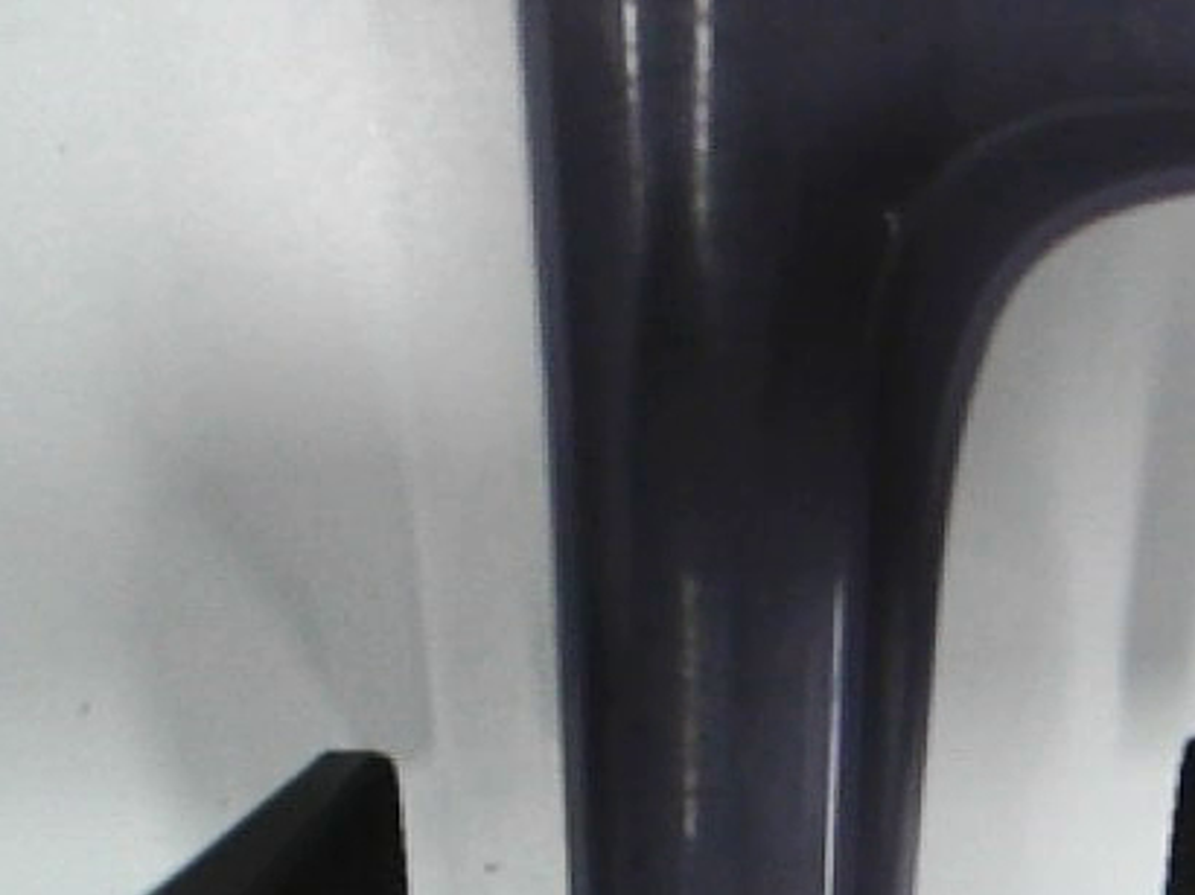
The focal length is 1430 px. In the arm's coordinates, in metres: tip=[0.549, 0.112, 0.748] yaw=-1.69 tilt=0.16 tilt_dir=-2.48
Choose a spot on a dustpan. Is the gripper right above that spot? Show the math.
Dustpan: pixel (727, 567)
Spot straight below the gripper: (755, 708)
Gap right in the picture ≈ -0.003 m
Gap up in the picture ≈ 0.015 m
Picture right, in the arm's axes = (cos(yaw), sin(yaw)) = (cos(-1.69), sin(-1.69)) = (-0.119, -0.993)
Picture up, in the arm's axes = (-sin(yaw), cos(yaw)) = (0.993, -0.119)
Move = gap right * picture right + gap up * picture up = -0.003 * (-0.119, -0.993) + 0.015 * (0.993, -0.119) = (0.015, 0.001) m
New position = tip + move = (0.549, 0.112) + (0.015, 0.001) = (0.564, 0.113) m
Distance to move = sqrt(0.015^2 + 0.001^2) = 0.015 m
Lined up (within 0.02 m)? 0.015 < 0.02, so yes
